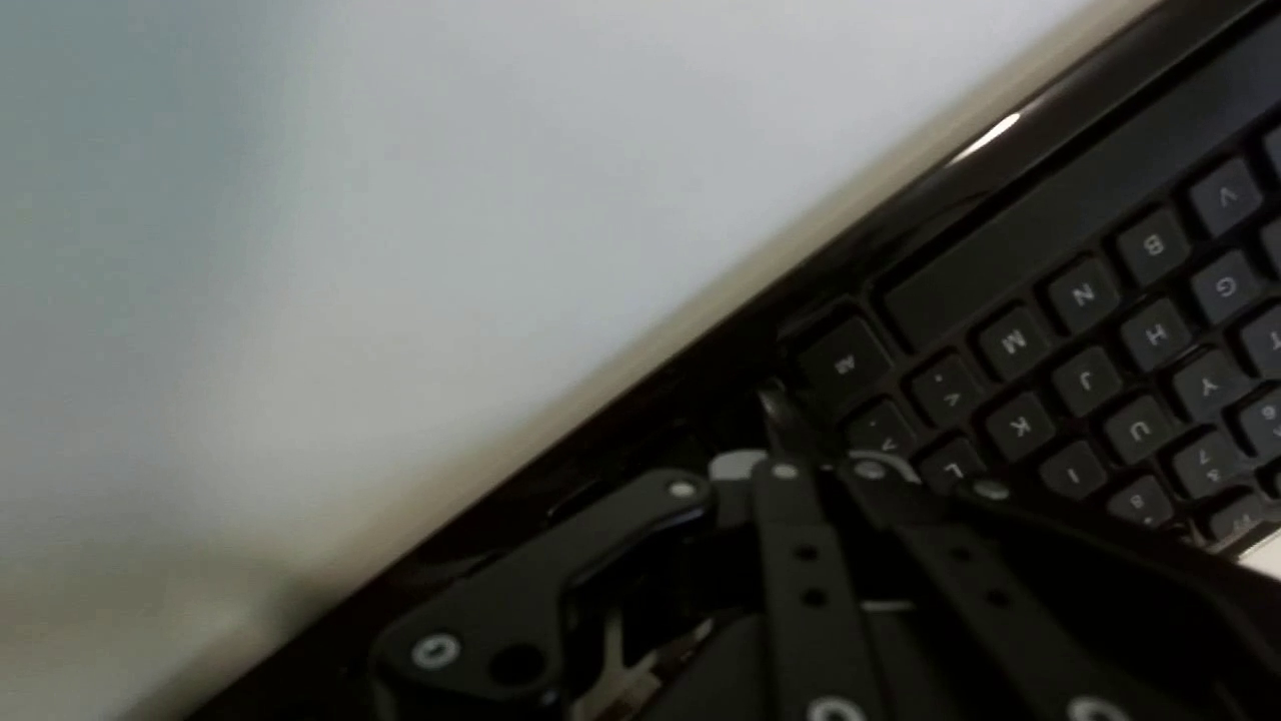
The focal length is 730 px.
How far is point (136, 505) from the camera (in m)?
0.179
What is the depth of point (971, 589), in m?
0.090
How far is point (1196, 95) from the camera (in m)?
0.164
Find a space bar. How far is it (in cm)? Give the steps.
Position in the image: (1082, 201)
Edges: (1079, 156), (1122, 216)
Size in pixels = √((1122 - 1079)² + (216 - 156)²) = 74 px
True size ≈ 1.8 cm
Distance from the camera = focal length × true size / size in pixels = 730 × 1.8 / 74 = 17.8 cm
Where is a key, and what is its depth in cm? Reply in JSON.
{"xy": [845, 362], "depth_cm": 17.4}
